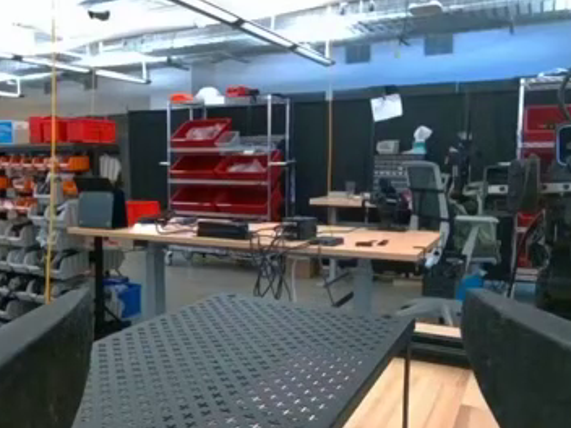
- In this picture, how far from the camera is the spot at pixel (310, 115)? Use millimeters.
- 4630 mm.
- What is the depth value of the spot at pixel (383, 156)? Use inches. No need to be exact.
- 169 in.
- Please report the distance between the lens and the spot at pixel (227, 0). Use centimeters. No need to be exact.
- 461 cm.
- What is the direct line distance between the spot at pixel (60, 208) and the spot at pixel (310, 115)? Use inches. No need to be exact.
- 100 in.
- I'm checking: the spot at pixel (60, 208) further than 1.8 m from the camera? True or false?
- True.
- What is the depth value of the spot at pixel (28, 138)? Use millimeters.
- 2863 mm.
